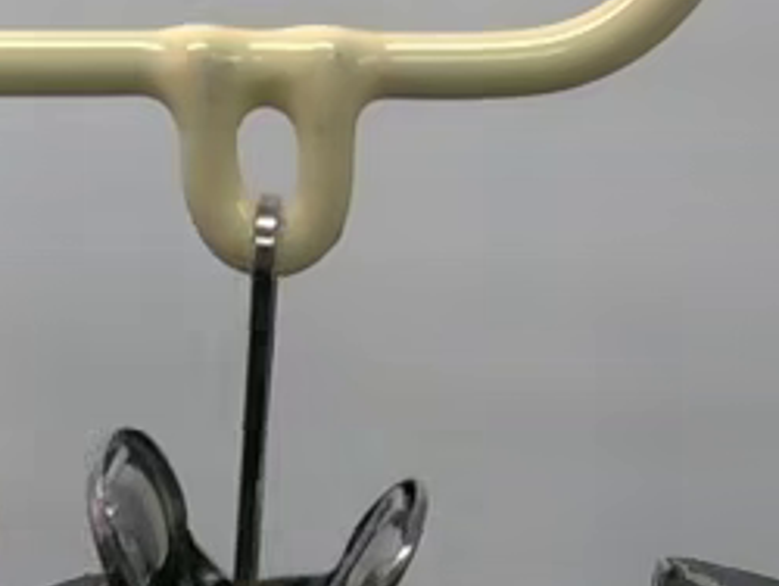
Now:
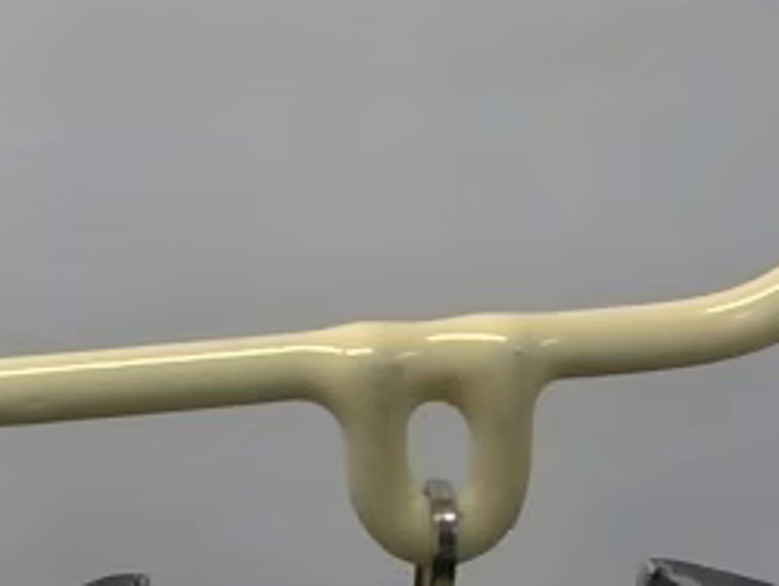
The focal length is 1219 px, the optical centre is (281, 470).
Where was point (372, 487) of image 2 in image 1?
moved
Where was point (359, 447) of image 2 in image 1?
moved
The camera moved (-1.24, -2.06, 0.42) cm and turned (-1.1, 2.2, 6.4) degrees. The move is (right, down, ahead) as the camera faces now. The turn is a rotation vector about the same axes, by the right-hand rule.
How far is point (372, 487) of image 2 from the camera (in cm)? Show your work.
Same point in image 1: it moved, so can't triangulate
Estimated depth ≈ 11.6 cm
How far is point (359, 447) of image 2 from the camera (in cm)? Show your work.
Same point in image 1: it moved, so can't triangulate
Estimated depth ≈ 11.8 cm
